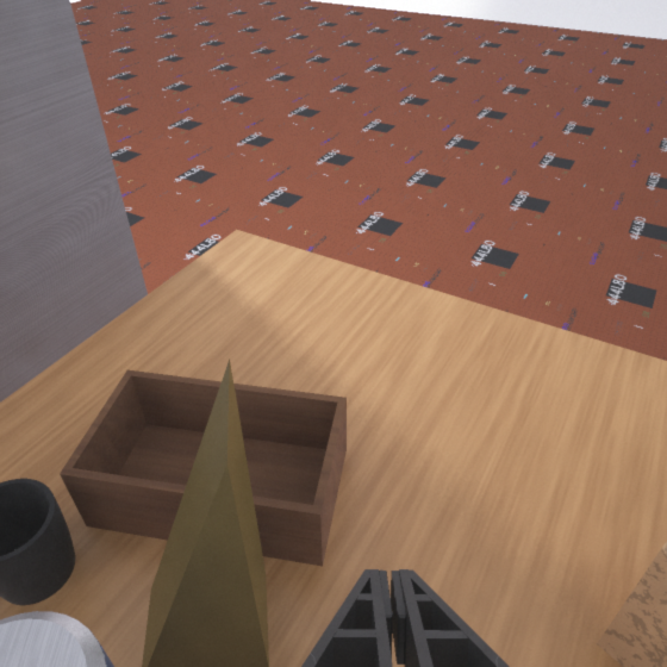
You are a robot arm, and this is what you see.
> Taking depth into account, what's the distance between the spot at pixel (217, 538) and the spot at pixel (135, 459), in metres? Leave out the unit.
0.19
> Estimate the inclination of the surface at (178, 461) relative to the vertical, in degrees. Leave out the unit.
90
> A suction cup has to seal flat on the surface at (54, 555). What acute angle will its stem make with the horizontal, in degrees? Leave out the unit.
4
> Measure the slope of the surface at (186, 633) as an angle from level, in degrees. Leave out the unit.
90
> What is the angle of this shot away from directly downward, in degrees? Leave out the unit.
50
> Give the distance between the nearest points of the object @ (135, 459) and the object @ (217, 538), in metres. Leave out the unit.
0.01
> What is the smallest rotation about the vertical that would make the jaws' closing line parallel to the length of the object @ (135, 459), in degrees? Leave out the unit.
10
